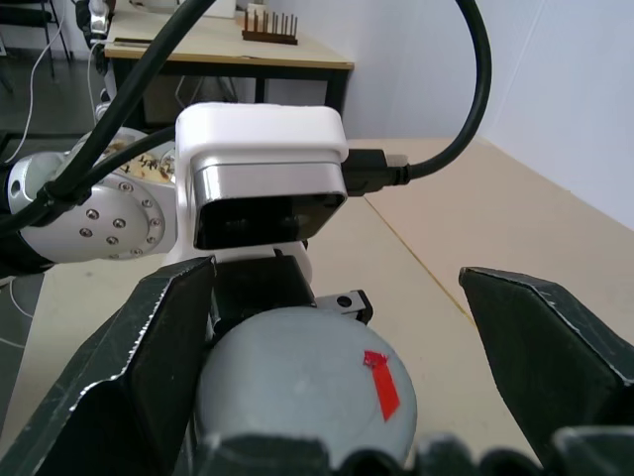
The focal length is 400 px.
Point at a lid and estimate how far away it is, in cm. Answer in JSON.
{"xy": [306, 397], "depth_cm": 8.3}
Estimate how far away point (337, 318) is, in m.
0.100
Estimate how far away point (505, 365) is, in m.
0.083
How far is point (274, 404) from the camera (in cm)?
8.1
